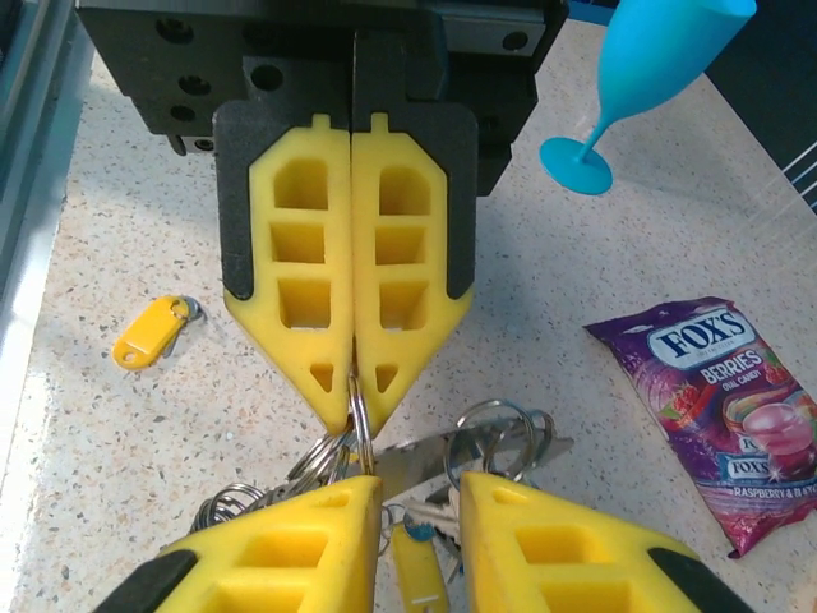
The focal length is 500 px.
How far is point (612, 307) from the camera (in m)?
0.382
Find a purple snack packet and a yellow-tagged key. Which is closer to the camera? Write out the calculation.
Purple snack packet: pixel (715, 409), depth ≈ 31.6 cm
Yellow-tagged key: pixel (416, 567), depth ≈ 24.5 cm
Depths: 24.5 < 31.6
Answer: yellow-tagged key
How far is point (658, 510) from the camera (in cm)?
29.9
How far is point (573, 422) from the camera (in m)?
0.318
